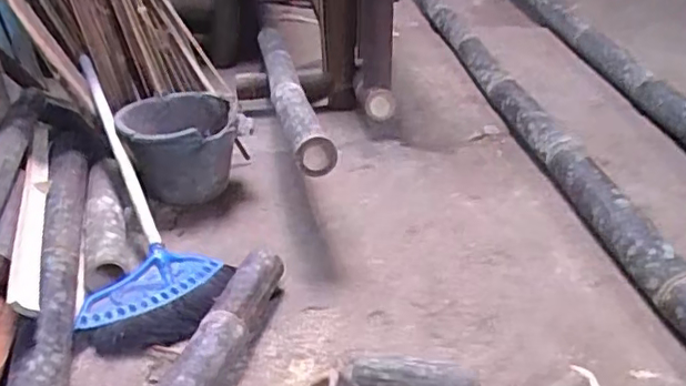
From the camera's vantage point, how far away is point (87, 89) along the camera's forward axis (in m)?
1.319

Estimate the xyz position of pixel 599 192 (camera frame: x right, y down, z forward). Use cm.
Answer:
(46.7, -0.1, 119.6)

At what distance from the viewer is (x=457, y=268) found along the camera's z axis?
1.118 metres

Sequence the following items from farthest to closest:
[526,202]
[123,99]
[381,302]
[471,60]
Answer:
[471,60], [123,99], [526,202], [381,302]

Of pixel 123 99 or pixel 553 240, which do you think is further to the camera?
pixel 123 99

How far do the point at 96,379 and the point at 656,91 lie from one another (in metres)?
1.394

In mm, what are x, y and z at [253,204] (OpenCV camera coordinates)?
(-175, 23, 1286)

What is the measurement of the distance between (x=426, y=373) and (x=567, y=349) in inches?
8.84

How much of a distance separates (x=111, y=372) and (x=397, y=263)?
47.0 centimetres

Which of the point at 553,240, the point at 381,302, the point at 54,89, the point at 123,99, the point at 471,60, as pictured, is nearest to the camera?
the point at 381,302

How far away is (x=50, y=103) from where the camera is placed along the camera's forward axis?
4.748ft

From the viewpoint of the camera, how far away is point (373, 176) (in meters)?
1.444

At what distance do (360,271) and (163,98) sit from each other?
0.579m

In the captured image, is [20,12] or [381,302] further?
[20,12]

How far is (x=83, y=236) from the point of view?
42.42 inches

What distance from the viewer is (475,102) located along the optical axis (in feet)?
5.887

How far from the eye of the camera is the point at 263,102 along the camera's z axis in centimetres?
175.9

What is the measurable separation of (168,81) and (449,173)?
2.096 feet

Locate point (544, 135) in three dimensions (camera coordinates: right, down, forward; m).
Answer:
(0.428, -0.121, 1.397)

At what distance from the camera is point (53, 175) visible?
3.991ft

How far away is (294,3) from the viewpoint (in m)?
2.707

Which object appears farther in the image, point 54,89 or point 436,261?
point 54,89

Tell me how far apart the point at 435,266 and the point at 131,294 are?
1.572ft
